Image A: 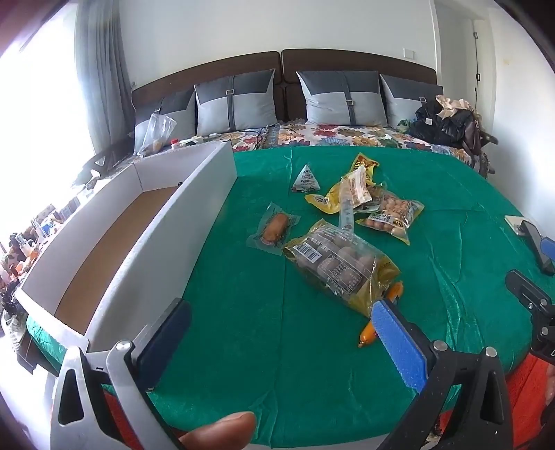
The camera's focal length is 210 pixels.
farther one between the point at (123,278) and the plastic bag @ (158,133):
the plastic bag @ (158,133)
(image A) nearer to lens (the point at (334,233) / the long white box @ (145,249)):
the long white box @ (145,249)
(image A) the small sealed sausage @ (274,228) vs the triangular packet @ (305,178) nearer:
the small sealed sausage
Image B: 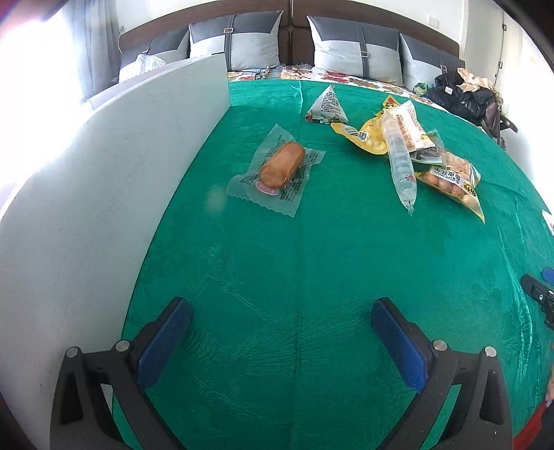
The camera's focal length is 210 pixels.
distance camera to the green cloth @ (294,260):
133 millimetres
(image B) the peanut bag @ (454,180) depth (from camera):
156 millimetres
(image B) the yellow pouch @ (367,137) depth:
203 millimetres
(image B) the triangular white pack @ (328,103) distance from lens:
239 millimetres
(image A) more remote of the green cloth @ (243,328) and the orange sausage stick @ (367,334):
the green cloth
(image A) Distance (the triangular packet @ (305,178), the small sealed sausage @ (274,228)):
153 millimetres
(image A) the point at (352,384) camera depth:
161 millimetres
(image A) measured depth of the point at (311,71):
1116 millimetres
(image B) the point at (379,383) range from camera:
85 millimetres
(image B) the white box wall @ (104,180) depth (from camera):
85 millimetres
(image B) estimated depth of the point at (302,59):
966 millimetres
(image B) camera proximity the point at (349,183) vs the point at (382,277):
the point at (382,277)
